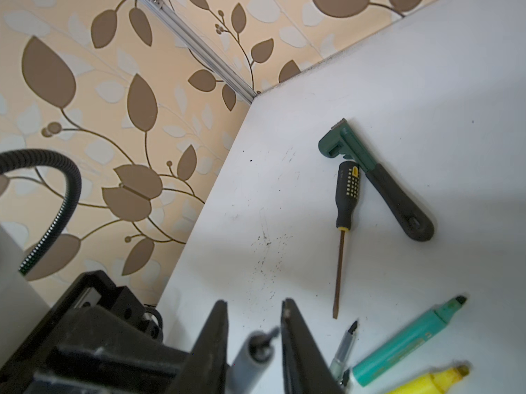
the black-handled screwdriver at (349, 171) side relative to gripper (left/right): Right
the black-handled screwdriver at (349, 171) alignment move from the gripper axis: Right: 5.2 in, then down: 1.9 in
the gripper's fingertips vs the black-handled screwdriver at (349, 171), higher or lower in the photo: Lower
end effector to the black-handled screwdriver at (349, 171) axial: 9.0 in
